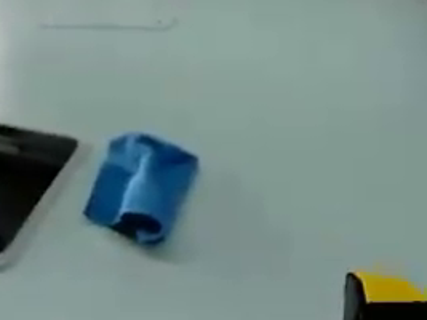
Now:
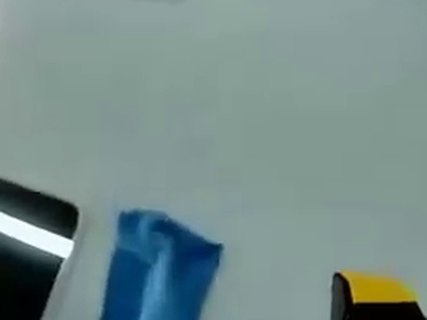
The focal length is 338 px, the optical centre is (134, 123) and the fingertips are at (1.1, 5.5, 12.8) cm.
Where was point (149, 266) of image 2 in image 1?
[133, 173]
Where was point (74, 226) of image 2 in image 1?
[71, 153]
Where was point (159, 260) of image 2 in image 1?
[140, 162]
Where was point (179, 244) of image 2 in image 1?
[159, 153]
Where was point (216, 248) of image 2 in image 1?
[193, 159]
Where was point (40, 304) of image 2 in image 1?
[30, 207]
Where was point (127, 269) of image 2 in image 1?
[112, 178]
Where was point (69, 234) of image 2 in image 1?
[65, 158]
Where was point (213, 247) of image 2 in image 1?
[190, 157]
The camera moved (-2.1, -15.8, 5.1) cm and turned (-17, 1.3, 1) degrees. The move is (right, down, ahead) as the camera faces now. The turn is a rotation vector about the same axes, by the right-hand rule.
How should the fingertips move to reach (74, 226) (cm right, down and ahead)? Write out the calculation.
In image 1: (71, 153)
Lens distortion: small
Without the rotation = (71, 153) rotated by (17, -1.3, -1) degrees = (61, 53)
Parallax in y = 53 - 226 = -173 px
Pixels from centre = 53 - 123 = -70 px
Depth = (focal length * move down - pixels from centre * move ahead) / parallax = (338 * (-15.8) - (-70) * 5.1) / (-173) = (-5340.4 - (-357)) / (-173) = -4983.4 / (-173) = 28.8 cm
Right of the camera: about -5.4 cm
Down from the camera: about 9.2 cm
From the fingertips = (right, down, depth) - fingertips = (-5.4, 9.2, 28.8) - (1.1, 5.5, 12.8) = (-6.5, 3.7, 16.0) cm
Between the fingers? no
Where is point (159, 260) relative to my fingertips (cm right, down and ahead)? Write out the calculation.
In image 1: (140, 162)
Lens distortion: small
Without the rotation = (140, 162) rotated by (17, -1.3, -1) degrees = (132, 61)
Parallax in y = 61 - 260 = -199 px
Pixels from centre = 61 - 123 = -62 px
Depth = (focal length * move down - pixels from centre * move ahead) / parallax = (338 * (-15.8) - (-62) * 5.1) / (-199) = (-5340.4 - (-316.2)) / (-199) = -5024.2 / (-199) = 25.2 cm
Right of the camera: about 1.9 cm
Down from the camera: about 10.8 cm
From the fingertips = (right, down, depth) - fingertips = (1.9, 10.8, 25.2) - (1.1, 5.5, 12.8) = (0.8, 5.3, 12.4) cm
Between the fingers? no
